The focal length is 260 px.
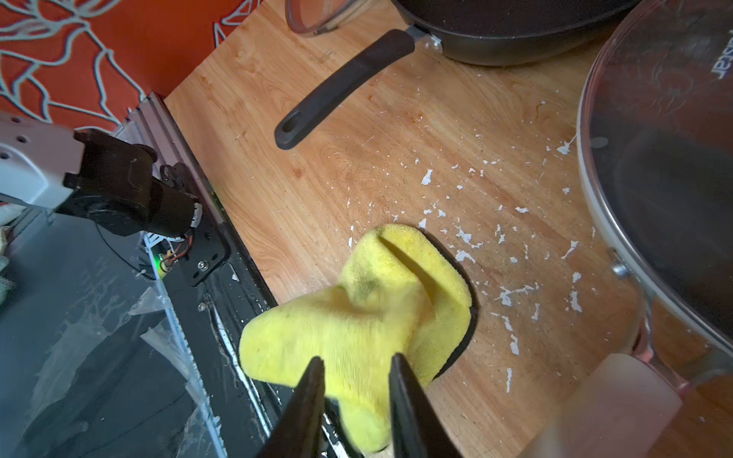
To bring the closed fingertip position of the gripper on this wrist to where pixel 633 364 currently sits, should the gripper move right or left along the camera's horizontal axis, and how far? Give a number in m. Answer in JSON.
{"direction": "right", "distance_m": 0.149}

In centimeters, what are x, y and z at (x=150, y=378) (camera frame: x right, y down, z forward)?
(-27.2, 18.9, 33.5)

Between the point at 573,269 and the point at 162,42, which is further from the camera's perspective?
the point at 162,42

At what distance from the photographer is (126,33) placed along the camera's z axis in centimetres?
44.9

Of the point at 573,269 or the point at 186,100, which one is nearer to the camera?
the point at 573,269

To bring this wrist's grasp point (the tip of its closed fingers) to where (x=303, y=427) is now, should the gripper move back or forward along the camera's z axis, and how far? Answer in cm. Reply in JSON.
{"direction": "back", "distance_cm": 2.9}

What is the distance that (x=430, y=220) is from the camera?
28.8cm

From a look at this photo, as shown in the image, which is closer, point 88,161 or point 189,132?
point 88,161

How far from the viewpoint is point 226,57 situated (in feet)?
1.584

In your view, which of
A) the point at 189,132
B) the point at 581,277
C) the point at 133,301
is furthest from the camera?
the point at 189,132

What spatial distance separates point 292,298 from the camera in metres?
0.309

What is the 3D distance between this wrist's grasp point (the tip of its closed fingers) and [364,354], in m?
0.119

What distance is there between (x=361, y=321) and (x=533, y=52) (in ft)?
0.967

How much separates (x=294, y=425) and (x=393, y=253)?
0.210 metres

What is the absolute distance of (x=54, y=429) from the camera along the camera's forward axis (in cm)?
35.8

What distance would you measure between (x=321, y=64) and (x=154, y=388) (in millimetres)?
486

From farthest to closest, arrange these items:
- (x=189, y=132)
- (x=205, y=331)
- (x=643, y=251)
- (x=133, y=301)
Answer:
(x=189, y=132) > (x=133, y=301) > (x=205, y=331) > (x=643, y=251)

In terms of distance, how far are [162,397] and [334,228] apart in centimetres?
29.4

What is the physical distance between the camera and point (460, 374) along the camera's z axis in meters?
0.240

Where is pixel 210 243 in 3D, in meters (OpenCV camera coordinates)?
(-0.208, 0.027, 0.360)

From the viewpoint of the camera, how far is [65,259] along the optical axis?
45.5 cm

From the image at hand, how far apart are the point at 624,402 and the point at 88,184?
1.430ft

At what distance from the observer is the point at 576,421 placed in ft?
0.438

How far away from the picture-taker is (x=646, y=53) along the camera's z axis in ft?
0.650

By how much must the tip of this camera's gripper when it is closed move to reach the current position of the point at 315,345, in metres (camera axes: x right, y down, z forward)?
(-0.039, 0.050, 0.133)

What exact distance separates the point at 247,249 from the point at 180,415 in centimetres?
19.8

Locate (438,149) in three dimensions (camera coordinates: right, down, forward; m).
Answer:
(0.097, -0.084, 0.310)
